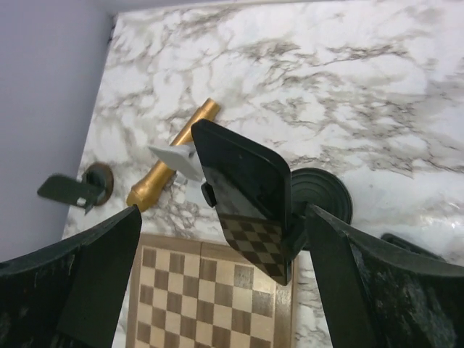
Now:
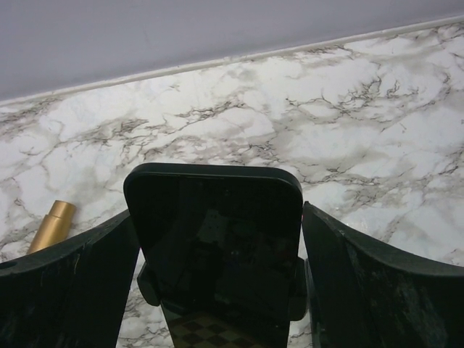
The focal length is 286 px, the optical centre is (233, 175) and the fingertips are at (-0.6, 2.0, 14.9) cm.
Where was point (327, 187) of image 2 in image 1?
[453, 177]
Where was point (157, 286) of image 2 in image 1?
[213, 196]
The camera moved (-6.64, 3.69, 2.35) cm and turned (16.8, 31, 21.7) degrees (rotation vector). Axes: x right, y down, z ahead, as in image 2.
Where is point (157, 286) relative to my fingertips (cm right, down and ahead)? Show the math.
Match in image 1: (213, 196)
Lens distortion: small
Without the rotation = (213, 196) rotated by (-16.8, -31, -21.7) degrees = (59, 343)
Parallax in x = 59 - 157 = -98 px
Pixels from centre = 59 - 233 = -174 px
Depth = (focal length * move right - pixels from centre * move ahead) / parallax = (286 * (-6.64) - (-174) * 2.35) / (-98) = (-1899.04 - (-408.9)) / (-98) = -1490.14 / (-98) = 15.2 cm
Right of the camera = (x - centre x) * depth / focal length = (157 - 233) * 15.2 / 286 = -4.0 cm
Down from the camera = (y - centre y) * depth / focal length = (286 - 175) * 15.2 / 286 = 5.9 cm
From the fingertips = (right, down, depth) - fingertips = (-4.0, 5.9, 15.2) - (-0.6, 2.0, 14.9) = (-3.4, 3.9, 0.3) cm
Would closing now pinch that exact spot? no
